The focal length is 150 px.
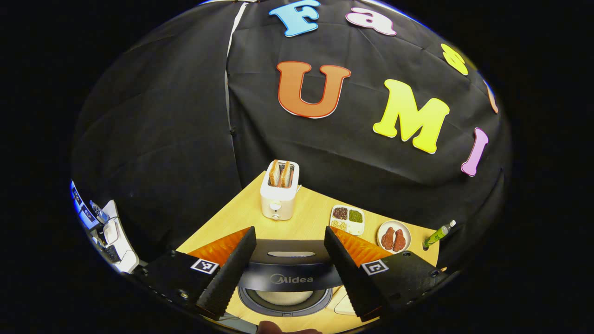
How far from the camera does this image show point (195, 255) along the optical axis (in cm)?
7.2

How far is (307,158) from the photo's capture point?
0.689 meters

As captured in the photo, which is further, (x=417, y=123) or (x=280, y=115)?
(x=280, y=115)

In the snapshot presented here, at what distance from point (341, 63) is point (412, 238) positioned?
85.5cm

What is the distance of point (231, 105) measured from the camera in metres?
0.638

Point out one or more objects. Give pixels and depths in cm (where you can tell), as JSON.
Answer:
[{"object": "white toaster", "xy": [279, 192], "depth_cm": 42.7}, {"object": "inner pot", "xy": [284, 299]}, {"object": "divided snack plate", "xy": [347, 218], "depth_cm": 52.1}]

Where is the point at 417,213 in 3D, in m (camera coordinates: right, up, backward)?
(0.695, -0.288, -0.599)

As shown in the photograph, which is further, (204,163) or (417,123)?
(204,163)

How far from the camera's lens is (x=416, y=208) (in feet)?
1.935

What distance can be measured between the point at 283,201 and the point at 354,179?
0.396m

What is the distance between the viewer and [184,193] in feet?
2.101

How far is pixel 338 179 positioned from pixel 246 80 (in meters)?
0.695

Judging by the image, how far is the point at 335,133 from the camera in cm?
57.9

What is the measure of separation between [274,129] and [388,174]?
1.889 feet

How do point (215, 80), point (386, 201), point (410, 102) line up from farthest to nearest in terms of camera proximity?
point (386, 201) > point (215, 80) > point (410, 102)

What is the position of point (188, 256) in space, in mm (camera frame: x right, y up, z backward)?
(-73, -67, -62)

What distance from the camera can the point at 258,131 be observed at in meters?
0.692

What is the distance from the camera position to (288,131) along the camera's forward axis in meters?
0.646
